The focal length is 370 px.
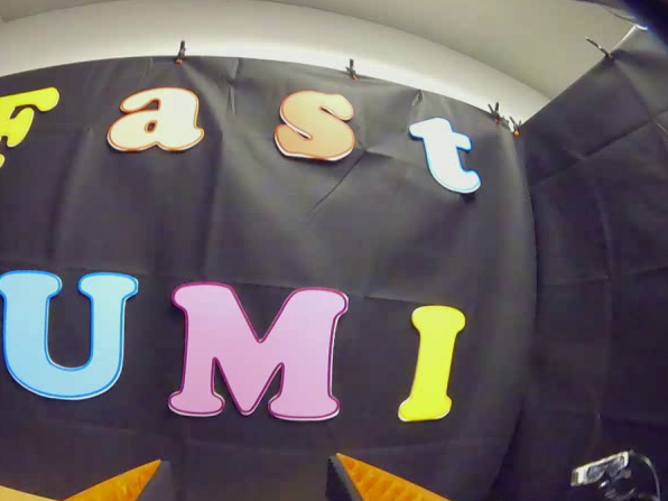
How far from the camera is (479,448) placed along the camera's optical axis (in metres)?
0.77

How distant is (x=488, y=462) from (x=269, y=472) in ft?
2.01

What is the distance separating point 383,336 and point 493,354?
0.33 metres

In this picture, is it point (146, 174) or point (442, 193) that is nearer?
point (146, 174)

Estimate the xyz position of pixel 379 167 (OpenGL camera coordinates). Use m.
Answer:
(0.121, 0.237, -0.882)

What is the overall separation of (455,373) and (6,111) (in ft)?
4.75

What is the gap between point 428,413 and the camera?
0.75 m

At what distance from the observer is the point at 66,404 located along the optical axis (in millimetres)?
538

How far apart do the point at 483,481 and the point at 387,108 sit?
1206 mm

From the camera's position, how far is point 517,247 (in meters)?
0.93

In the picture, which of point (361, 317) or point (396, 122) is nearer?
point (361, 317)

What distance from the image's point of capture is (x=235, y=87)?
0.87m

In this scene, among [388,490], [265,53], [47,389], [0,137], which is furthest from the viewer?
[265,53]

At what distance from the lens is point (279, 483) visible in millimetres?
621

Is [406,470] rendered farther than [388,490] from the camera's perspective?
Yes

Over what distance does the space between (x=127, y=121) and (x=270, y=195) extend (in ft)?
1.43

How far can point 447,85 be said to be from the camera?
1.11 meters

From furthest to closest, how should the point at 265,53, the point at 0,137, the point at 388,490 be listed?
the point at 265,53, the point at 0,137, the point at 388,490

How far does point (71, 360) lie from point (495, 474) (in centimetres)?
116.7

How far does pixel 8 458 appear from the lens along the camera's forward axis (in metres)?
0.43

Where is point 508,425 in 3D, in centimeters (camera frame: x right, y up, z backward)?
(52.1, -50.0, -80.5)

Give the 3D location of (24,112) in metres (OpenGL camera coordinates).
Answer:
(-0.788, 0.497, -0.648)

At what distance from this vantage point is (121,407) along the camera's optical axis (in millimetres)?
580
